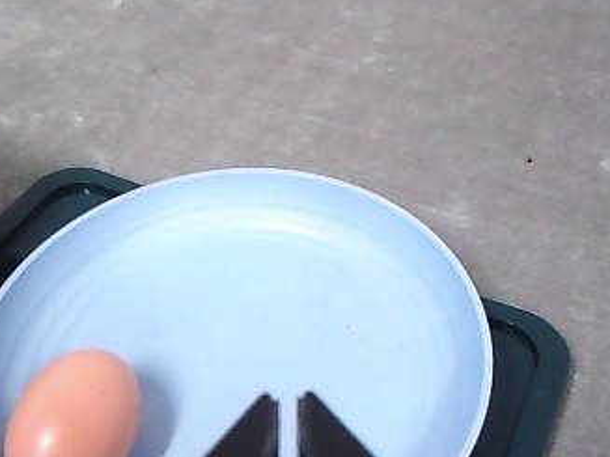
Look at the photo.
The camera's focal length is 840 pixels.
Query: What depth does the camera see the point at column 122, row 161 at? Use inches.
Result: 17.7in
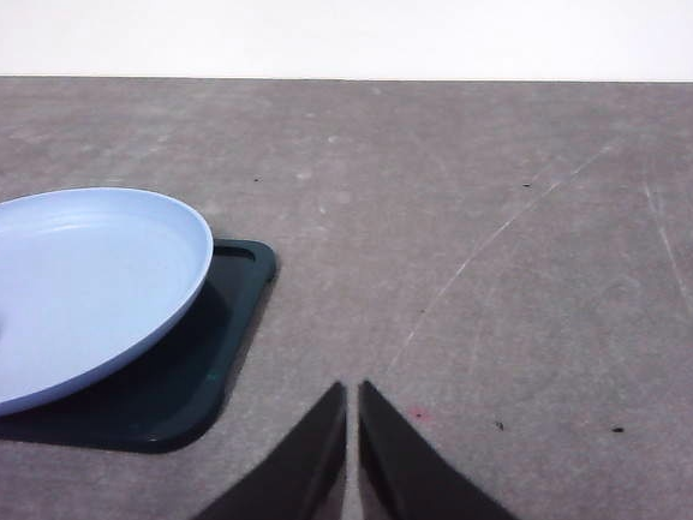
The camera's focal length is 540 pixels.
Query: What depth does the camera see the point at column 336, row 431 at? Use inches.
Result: 3.8in
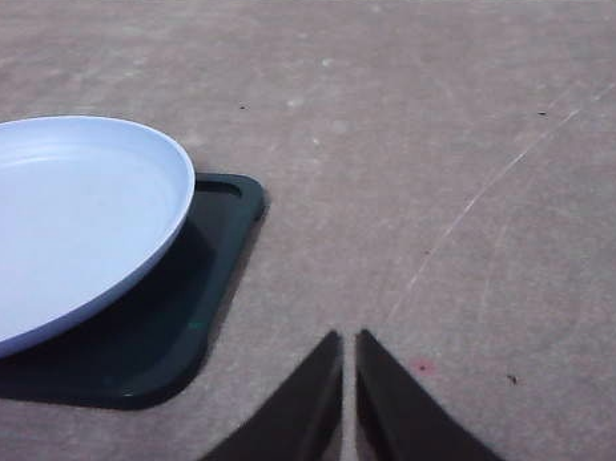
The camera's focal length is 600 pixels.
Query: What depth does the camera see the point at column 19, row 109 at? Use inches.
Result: 18.8in
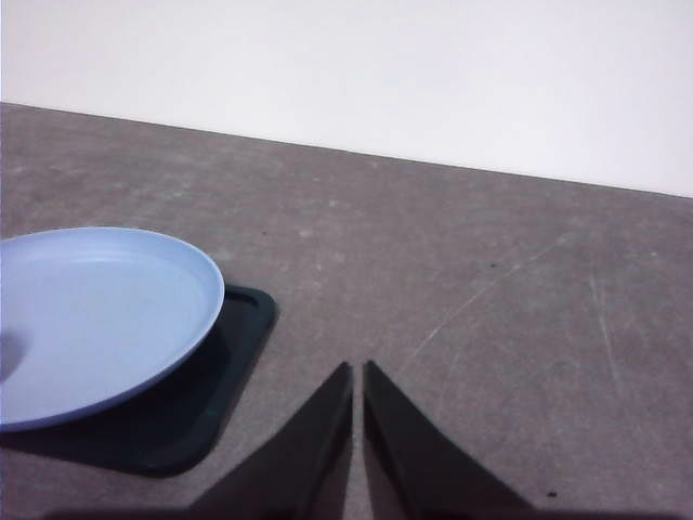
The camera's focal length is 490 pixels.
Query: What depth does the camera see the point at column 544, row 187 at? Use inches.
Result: 27.2in
